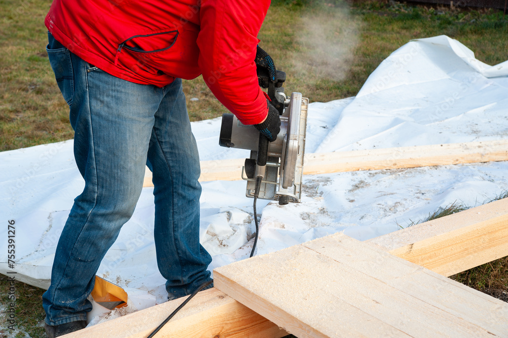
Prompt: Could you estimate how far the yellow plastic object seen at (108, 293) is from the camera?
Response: About 186.5 cm from the camera.

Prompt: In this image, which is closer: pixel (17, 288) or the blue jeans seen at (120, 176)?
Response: That's the blue jeans seen at (120, 176).

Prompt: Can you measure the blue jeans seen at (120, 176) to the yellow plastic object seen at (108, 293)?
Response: About 42.5 cm, straight-line.

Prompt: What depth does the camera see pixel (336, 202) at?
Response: It's about 253.9 cm away.

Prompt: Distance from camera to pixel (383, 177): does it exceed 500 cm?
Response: no

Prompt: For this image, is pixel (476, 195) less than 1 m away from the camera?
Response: no

